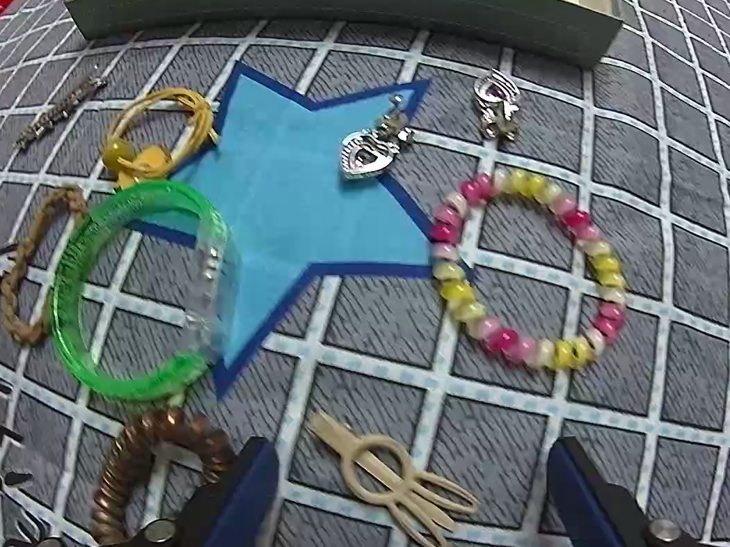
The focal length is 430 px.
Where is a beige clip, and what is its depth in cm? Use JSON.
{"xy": [408, 500], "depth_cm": 11.6}
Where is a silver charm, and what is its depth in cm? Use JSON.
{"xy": [374, 148], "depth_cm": 13.9}
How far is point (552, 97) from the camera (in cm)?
15.5
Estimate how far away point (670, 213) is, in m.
0.149
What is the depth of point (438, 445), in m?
0.123
